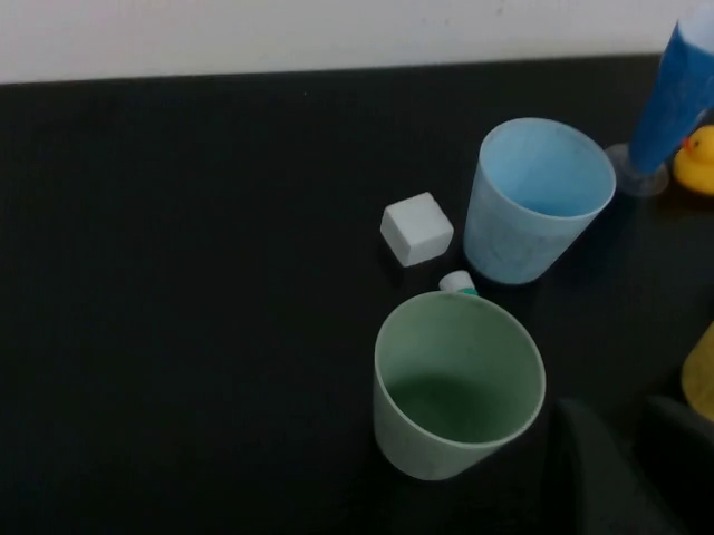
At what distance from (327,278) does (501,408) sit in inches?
5.91

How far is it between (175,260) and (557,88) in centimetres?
35.8

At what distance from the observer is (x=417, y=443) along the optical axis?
31.0 cm

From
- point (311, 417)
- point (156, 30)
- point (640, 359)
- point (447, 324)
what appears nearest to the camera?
point (447, 324)

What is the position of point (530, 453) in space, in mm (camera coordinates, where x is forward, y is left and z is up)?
(387, -97, -102)

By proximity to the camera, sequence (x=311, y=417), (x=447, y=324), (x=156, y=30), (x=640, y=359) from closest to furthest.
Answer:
(x=447, y=324) < (x=311, y=417) < (x=640, y=359) < (x=156, y=30)

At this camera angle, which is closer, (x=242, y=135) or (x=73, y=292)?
(x=73, y=292)

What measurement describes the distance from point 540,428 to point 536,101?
0.977 feet

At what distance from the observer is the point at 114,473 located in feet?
1.17

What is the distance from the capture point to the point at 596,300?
0.46 meters

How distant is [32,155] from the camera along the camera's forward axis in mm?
478

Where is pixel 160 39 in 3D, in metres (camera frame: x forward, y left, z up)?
(0.511, 0.149, 0.176)

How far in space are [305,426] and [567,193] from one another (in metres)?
0.21

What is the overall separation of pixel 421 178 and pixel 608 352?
18.1cm

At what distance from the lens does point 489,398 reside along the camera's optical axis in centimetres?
36.0

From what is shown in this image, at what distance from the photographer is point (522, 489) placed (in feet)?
1.23

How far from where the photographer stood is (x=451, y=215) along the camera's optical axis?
1.600 feet

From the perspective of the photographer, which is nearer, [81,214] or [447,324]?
[447,324]

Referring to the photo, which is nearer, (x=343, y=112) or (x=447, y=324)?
(x=447, y=324)

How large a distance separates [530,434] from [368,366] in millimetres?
102

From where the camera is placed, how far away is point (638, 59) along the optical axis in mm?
626

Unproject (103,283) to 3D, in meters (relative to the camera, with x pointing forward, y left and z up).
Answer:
(0.423, 0.159, -0.006)

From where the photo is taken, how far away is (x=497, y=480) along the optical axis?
375 mm
